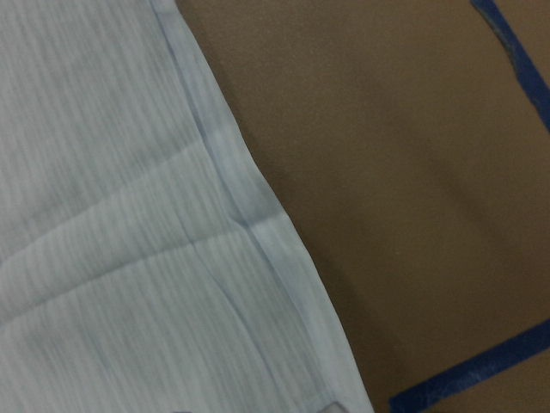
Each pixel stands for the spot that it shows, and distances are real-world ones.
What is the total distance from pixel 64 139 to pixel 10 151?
27 mm

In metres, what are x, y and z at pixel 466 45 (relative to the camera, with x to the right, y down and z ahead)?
(0.086, -0.073, 0.180)

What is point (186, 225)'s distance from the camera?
0.176 m

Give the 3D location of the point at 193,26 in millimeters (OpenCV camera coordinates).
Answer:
(-40, -86, 191)

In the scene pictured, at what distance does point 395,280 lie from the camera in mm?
170

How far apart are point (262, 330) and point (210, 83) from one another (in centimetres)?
11.4

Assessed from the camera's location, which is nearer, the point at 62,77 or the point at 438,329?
the point at 438,329

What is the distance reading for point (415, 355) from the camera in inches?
6.52

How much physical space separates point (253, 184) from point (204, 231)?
0.030 metres

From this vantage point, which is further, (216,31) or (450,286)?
(216,31)

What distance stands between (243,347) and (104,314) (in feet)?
0.206

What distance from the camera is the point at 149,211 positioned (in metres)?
0.178

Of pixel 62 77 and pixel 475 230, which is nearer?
pixel 475 230

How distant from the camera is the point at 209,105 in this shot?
182 millimetres

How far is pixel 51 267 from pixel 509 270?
0.200 meters

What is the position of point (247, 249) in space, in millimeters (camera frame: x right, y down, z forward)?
(-12, 19, 173)

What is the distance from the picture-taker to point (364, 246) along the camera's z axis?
0.173 meters

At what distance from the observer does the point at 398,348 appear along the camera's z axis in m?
0.167

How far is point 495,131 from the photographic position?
175 mm

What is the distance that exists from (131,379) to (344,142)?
13.9 centimetres

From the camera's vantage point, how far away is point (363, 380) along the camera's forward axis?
166 millimetres
